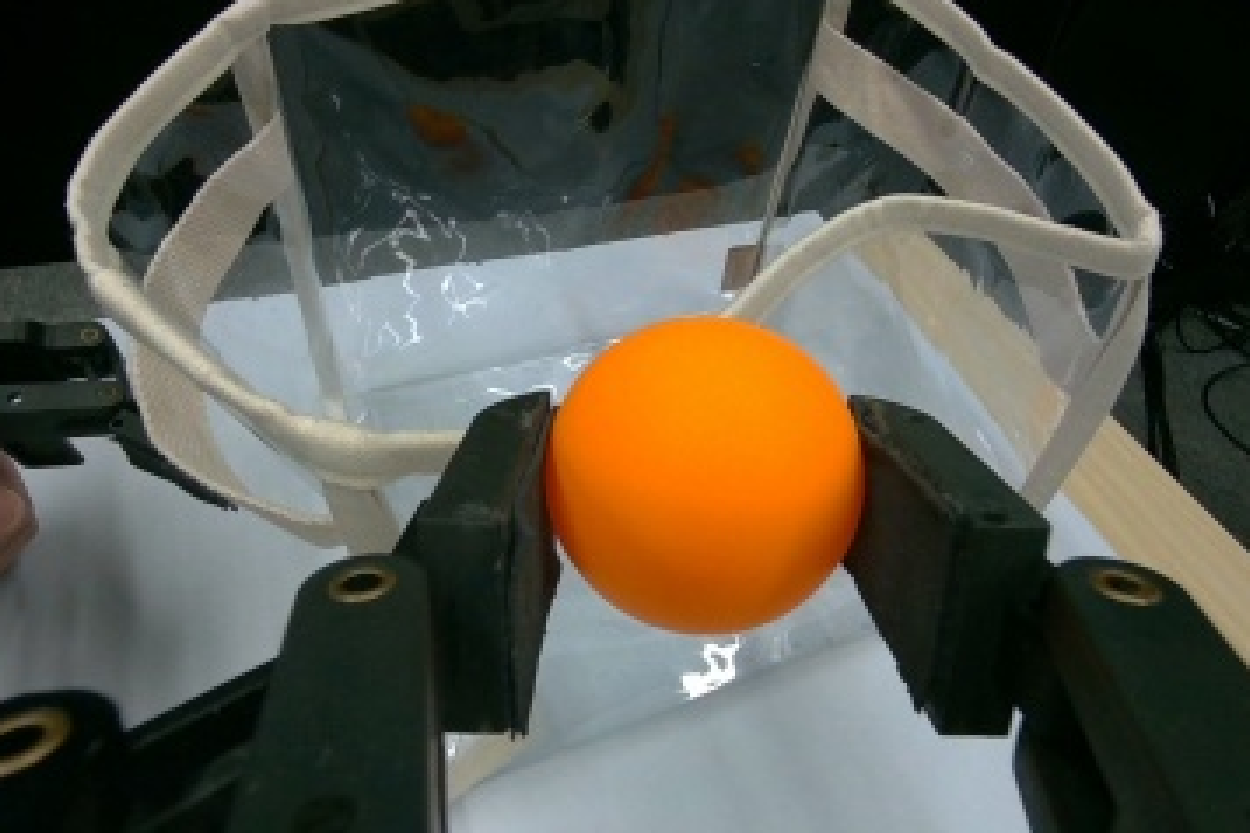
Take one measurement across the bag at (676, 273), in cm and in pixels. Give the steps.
Physical span ≈ 23.4 cm
Endpoints: (89, 273), (1146, 273)
Apparent span = 1146 - 89 = 1057 px
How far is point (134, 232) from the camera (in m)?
0.194
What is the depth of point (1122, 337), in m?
0.204
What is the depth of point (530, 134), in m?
0.348
